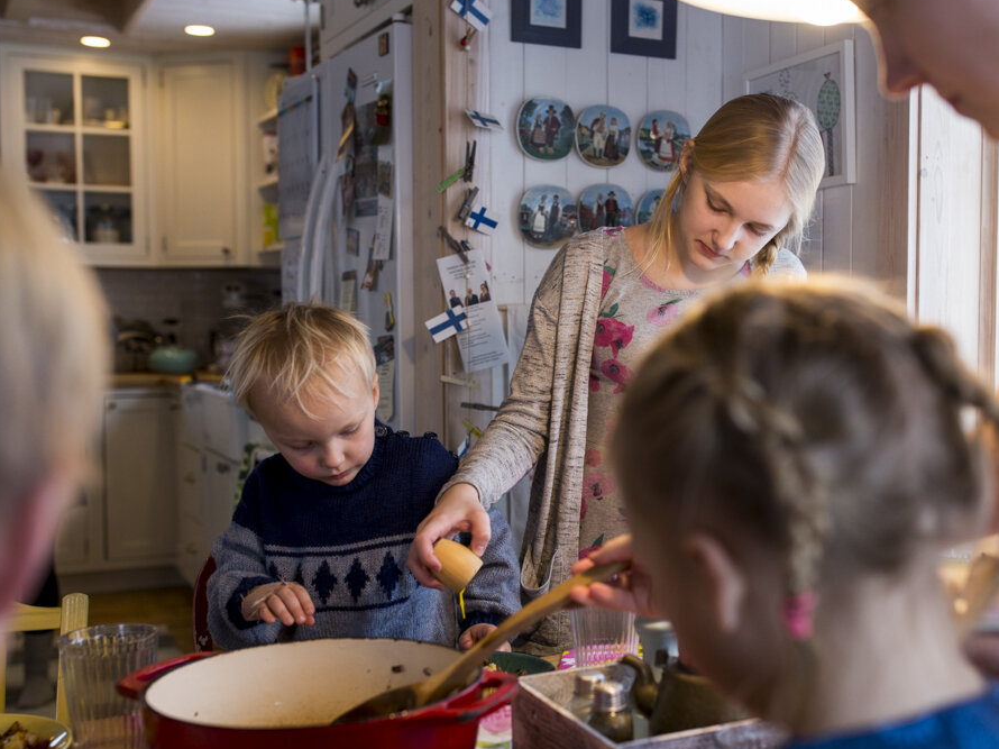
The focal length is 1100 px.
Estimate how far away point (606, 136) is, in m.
2.85
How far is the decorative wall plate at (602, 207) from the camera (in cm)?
287.5
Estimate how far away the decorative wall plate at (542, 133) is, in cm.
278.9
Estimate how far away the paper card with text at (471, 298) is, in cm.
275.4
